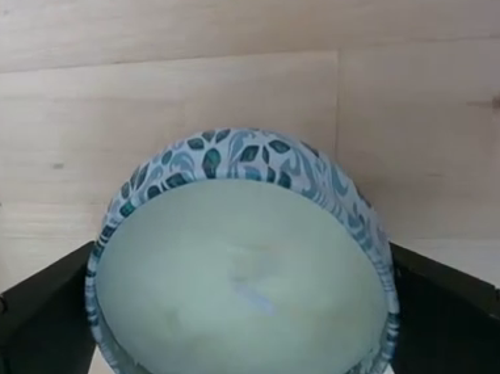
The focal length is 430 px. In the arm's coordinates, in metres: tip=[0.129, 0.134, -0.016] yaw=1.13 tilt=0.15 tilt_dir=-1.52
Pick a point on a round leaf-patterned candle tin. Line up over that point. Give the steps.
Round leaf-patterned candle tin: pixel (240, 272)
Where the gripper would land: (227, 252)
Error right in the image ≈ 0.003 m
Error up in the image ≈ 0.012 m, after correcting for the viewing angle (in raw pixels, the point is below the landing spot)
Image right, in the arm's axes = (cos(yaw), sin(yaw)) = (cos(1.13), sin(1.13)) = (0.427, 0.904)
Image up, in the arm's axes = (-sin(yaw), cos(yaw)) = (-0.904, 0.427)
Move = error right × image right + error up × image up = 0.003 × (0.427, 0.904) + 0.012 × (-0.904, 0.427) = (-0.010, 0.008) m
New position = tip + move = (0.129, 0.134) + (-0.010, 0.008) = (0.119, 0.142) m
Length of the move = √((-0.010)² + 0.008²) = 0.013 m
Lined up already (within 0.02 m)? 0.013 < 0.02, so yes
